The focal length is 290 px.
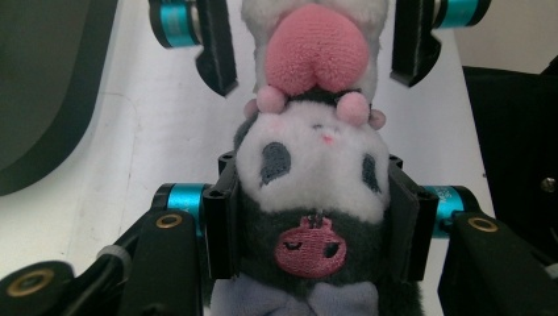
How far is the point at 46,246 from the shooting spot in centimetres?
20.3

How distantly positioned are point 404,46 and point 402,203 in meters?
0.056

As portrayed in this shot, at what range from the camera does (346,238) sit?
65 millimetres

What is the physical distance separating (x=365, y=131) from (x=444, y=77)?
204mm

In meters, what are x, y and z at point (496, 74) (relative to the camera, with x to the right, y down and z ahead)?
(0.323, -0.124, 0.421)

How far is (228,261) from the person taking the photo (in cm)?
7.0

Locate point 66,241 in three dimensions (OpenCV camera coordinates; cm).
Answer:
(-15.3, 6.0, 20.3)

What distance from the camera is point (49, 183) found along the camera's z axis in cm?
21.6

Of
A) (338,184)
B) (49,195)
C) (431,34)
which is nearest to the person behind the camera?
(338,184)

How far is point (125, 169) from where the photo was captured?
8.55 inches

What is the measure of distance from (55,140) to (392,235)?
0.234 m

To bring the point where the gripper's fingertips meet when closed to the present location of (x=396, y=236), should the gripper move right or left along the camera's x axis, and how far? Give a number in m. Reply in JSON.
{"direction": "right", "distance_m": 0.020}

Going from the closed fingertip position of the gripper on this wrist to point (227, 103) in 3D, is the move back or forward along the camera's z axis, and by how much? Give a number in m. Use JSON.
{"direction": "forward", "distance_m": 0.117}

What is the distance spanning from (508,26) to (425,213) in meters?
1.249

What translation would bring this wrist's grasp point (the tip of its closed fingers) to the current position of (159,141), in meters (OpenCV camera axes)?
(-0.103, -0.020, 0.109)

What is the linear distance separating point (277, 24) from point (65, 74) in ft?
0.717

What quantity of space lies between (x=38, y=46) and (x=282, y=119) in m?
0.296

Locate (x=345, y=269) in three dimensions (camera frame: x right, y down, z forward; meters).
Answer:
(0.015, 0.026, 0.066)

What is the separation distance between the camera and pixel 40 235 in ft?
0.673

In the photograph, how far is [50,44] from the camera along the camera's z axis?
254mm

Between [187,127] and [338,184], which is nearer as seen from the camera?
[338,184]

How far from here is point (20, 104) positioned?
23.7cm

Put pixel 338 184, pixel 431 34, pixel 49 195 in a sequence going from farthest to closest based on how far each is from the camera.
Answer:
pixel 49 195 → pixel 431 34 → pixel 338 184

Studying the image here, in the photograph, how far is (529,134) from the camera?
33.4 centimetres

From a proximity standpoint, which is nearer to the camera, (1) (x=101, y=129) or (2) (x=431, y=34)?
(2) (x=431, y=34)

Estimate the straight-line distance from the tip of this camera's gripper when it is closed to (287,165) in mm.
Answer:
48

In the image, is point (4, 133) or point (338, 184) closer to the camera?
point (338, 184)
